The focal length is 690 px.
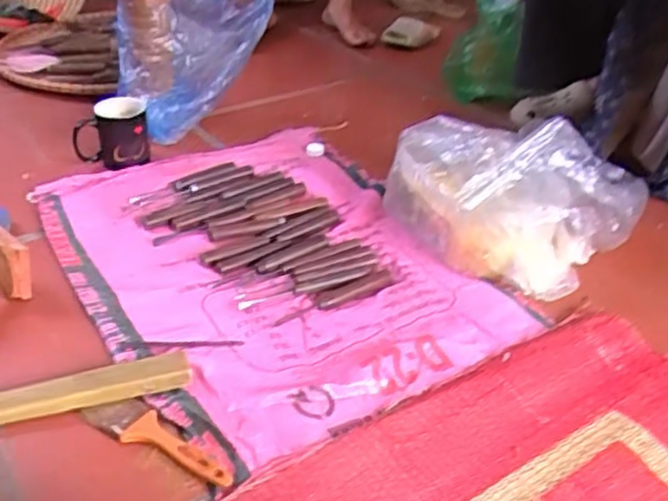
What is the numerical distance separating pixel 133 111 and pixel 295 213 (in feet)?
1.01

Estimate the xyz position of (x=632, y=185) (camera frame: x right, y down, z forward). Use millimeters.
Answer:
(393, -86, 932)

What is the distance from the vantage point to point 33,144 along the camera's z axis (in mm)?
1074

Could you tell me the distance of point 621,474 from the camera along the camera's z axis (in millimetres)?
657

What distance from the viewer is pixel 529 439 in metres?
0.69

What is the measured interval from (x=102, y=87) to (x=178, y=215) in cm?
40.6

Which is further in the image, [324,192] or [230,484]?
[324,192]

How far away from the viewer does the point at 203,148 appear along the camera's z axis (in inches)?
45.34

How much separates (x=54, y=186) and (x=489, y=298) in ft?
2.10

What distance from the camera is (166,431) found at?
2.202 ft

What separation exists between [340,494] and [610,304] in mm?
423

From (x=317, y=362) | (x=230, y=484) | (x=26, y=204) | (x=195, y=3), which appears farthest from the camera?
(x=195, y=3)

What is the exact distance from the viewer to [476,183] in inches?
33.44

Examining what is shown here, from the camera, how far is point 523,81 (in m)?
1.19

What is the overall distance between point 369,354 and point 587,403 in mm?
229

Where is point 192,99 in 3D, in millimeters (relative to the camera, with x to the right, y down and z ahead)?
(-232, -249, 1132)

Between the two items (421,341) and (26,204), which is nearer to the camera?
(421,341)

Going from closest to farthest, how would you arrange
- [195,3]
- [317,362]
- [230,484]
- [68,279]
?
[230,484], [317,362], [68,279], [195,3]

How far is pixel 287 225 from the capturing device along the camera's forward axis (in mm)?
962

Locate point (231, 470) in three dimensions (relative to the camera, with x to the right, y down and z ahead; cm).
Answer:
(-9.5, 20.3, 63.9)

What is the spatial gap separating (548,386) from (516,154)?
0.28 m

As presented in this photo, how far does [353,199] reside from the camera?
1.03 meters

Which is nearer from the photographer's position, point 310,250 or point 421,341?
point 421,341
